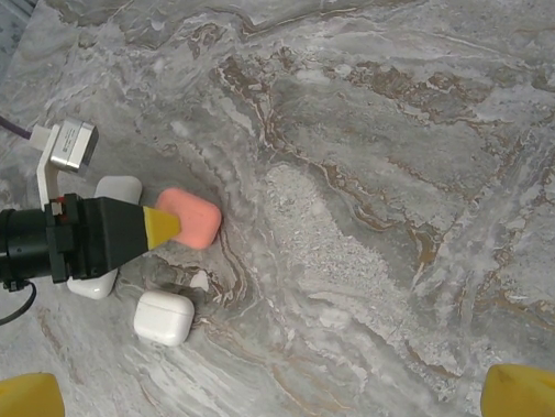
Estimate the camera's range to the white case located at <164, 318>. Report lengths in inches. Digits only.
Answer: 14.6
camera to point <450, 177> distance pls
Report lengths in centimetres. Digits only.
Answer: 32.4
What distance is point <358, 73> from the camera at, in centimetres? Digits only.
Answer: 39.5
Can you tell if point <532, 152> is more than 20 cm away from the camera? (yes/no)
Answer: Yes.
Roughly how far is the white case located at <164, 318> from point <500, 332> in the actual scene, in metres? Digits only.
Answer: 0.261
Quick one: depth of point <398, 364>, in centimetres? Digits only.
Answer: 29.3
